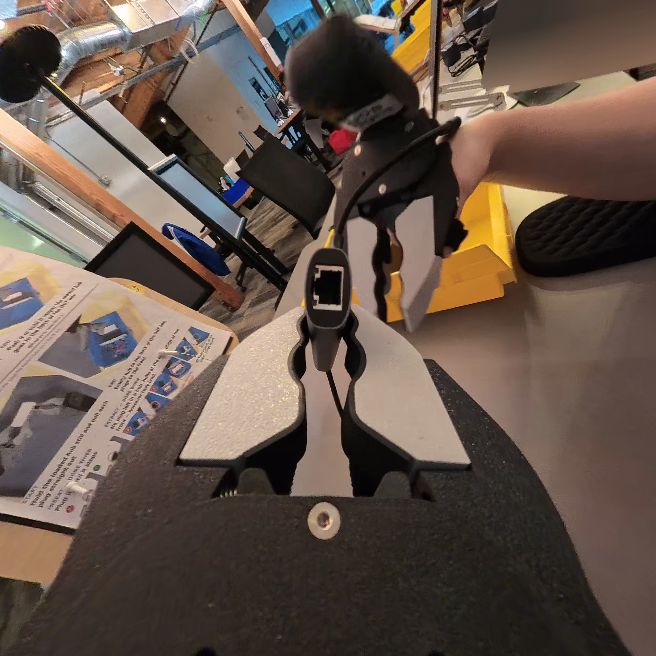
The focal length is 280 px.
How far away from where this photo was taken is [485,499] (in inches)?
2.23

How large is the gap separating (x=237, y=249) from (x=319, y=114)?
1.952m

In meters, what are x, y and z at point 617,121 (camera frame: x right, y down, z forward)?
(0.239, -0.171, 0.228)

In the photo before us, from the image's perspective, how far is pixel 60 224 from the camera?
321.4cm

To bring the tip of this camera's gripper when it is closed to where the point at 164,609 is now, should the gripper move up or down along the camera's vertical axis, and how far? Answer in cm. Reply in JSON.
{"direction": "down", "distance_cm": 4.9}

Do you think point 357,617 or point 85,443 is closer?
point 357,617

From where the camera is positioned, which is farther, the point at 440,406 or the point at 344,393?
the point at 344,393

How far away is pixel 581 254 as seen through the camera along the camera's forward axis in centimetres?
29.8

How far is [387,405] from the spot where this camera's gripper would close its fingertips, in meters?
0.076

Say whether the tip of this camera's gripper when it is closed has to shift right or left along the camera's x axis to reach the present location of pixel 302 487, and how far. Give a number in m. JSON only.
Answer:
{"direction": "left", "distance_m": 0.033}

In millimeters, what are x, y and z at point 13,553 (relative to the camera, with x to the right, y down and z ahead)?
(-308, 221, 270)

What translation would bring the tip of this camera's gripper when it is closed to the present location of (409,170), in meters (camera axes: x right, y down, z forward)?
(0.057, -0.100, 0.046)

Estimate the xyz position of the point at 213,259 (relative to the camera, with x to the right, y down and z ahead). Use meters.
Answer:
(-1.295, -0.770, 3.109)

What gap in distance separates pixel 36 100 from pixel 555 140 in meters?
4.179

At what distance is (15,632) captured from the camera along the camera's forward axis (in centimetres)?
225.0

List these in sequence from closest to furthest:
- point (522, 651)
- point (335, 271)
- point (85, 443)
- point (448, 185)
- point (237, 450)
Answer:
point (522, 651), point (237, 450), point (335, 271), point (448, 185), point (85, 443)

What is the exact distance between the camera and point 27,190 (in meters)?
3.415

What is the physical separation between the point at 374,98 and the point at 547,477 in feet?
1.021

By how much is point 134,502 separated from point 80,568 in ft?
0.035

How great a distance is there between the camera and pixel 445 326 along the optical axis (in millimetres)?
384

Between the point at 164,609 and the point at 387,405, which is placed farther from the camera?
the point at 387,405

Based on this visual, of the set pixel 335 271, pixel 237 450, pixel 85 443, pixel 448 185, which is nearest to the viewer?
pixel 237 450

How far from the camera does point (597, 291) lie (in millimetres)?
287

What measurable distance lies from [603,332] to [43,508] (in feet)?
1.942

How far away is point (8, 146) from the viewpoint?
6.792 ft

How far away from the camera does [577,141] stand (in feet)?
0.774

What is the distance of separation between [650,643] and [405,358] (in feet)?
0.811
